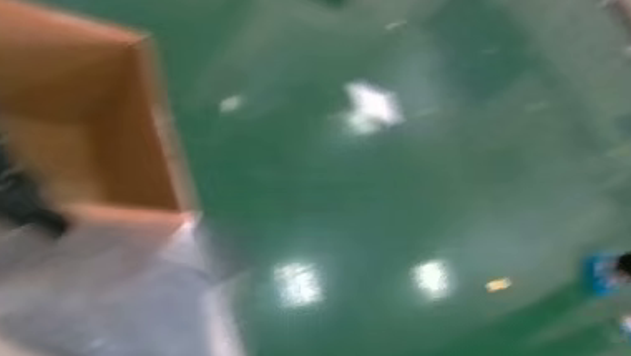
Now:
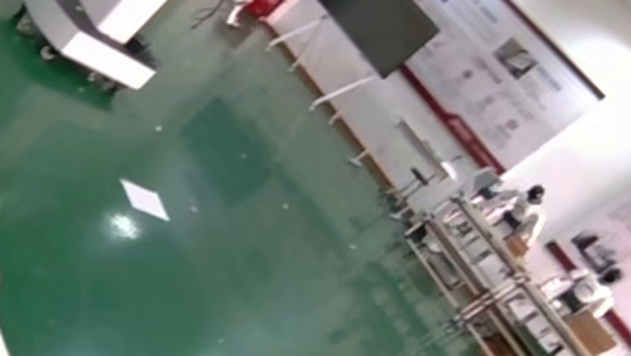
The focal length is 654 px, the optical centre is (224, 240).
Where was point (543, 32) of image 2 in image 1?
out of view
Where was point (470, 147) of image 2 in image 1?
out of view
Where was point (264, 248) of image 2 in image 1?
[505, 153]
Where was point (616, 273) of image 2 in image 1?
out of view
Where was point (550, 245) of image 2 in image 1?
out of view
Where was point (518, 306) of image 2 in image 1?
out of view
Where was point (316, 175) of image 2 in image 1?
[580, 68]
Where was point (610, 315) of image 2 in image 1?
out of view
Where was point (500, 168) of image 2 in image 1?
out of view
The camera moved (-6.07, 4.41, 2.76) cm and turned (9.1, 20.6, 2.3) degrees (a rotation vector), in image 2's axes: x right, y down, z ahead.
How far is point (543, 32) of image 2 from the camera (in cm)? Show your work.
Match in image 1: out of view, so can't triangulate
Estimated depth ≈ 689.0 cm
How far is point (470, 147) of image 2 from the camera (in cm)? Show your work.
Match in image 1: out of view, so can't triangulate
Estimated depth ≈ 712.7 cm
